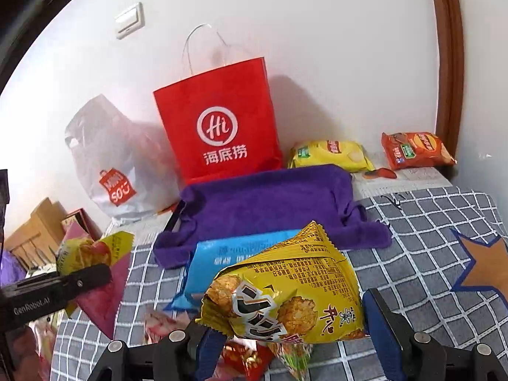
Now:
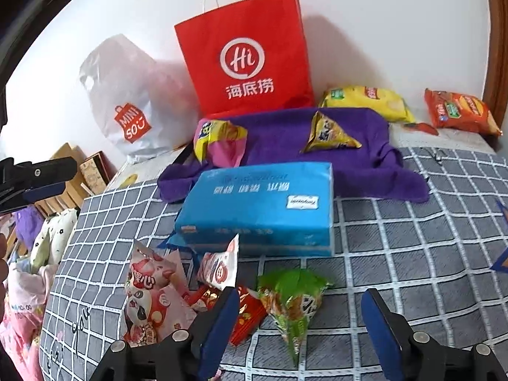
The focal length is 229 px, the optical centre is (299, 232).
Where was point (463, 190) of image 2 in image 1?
[421, 228]
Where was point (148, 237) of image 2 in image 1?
[153, 302]
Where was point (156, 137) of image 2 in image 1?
[141, 202]
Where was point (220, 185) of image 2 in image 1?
[219, 256]
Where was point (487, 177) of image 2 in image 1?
[442, 210]
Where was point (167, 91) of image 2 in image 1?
[149, 156]
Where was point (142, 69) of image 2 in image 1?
[124, 133]
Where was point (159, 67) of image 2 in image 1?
[139, 130]
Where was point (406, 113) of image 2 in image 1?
[366, 162]
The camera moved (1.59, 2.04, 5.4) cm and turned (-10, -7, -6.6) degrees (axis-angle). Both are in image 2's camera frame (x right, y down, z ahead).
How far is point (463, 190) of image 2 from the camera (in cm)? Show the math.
In image 1: (421, 228)
Lens distortion: too large to triangulate
Depth by eye ≈ 25.2 cm
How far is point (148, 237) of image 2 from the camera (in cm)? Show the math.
In image 1: (153, 302)
Lens distortion: too large to triangulate
Depth by eye ≈ 26.9 cm
